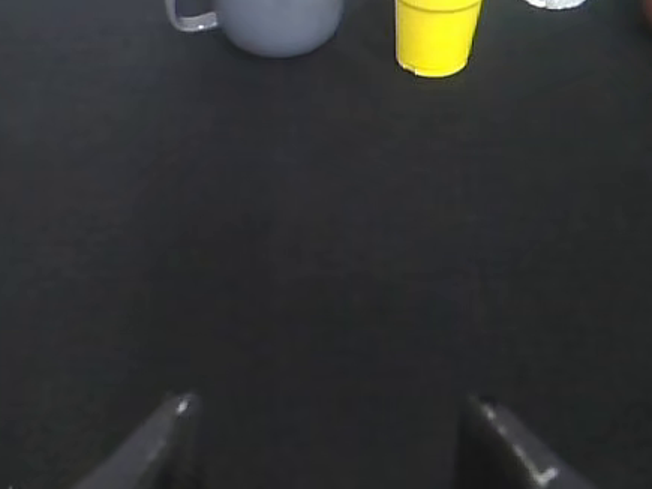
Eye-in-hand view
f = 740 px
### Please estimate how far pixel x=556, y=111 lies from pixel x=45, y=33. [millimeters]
351 mm

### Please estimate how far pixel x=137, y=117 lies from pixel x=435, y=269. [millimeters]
212 mm

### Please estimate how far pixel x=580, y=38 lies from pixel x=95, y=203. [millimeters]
339 mm

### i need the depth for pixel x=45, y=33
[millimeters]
520 mm

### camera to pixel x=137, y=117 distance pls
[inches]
17.8 in

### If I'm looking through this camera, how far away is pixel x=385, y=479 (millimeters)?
292 mm

